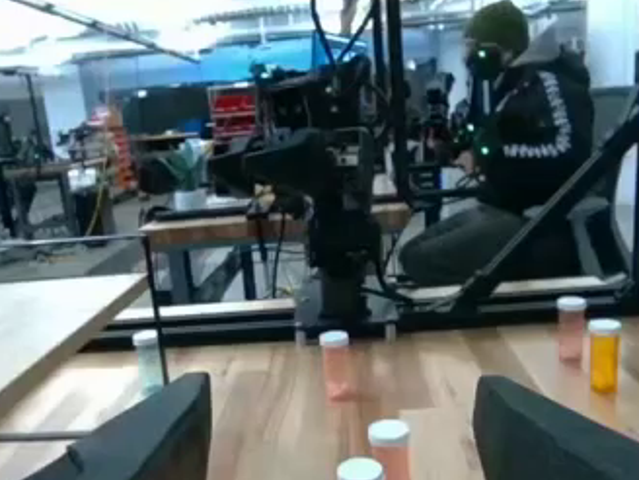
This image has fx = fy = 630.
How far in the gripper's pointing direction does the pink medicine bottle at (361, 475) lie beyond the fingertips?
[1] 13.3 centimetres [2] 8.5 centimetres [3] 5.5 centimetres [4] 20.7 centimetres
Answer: [4]
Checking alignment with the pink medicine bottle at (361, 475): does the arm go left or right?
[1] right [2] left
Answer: [1]
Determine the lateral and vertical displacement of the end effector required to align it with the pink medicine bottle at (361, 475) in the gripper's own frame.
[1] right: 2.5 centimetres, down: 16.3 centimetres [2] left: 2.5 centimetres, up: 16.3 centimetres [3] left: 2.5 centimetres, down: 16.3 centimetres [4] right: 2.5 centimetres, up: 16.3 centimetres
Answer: [1]
